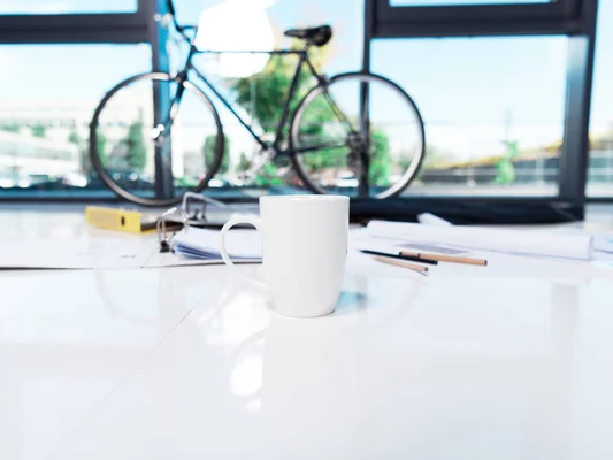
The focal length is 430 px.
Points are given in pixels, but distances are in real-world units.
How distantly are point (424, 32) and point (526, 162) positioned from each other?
0.87 m

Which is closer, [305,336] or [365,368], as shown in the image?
[365,368]

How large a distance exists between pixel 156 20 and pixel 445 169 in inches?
62.8

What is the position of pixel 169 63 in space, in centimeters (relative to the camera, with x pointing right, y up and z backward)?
(-68, 83, -212)

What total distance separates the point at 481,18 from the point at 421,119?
60 cm

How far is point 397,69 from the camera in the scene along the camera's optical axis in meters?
2.12

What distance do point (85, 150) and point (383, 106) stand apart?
1.56 metres

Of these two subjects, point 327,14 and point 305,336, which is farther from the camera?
point 327,14

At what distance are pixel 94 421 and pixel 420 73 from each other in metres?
2.19

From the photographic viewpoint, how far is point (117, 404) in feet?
0.95

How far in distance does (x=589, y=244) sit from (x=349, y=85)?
1.50 m

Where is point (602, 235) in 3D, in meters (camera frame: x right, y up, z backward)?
(0.65, -0.01, -0.96)

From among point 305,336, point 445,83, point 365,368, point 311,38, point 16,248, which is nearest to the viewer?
point 365,368

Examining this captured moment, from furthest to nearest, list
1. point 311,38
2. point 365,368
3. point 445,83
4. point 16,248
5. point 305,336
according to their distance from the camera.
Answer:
point 445,83, point 311,38, point 16,248, point 305,336, point 365,368

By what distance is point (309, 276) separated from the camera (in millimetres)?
428

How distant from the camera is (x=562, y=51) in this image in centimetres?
211

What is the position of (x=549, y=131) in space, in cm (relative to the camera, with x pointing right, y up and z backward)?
(121, 49, -217)

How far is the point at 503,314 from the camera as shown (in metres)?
0.48

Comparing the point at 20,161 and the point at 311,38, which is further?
the point at 20,161

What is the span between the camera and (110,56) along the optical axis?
209 cm

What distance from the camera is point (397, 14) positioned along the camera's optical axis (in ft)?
6.74

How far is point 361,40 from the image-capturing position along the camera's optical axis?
2064mm

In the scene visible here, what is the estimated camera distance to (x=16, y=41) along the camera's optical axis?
2.06 m
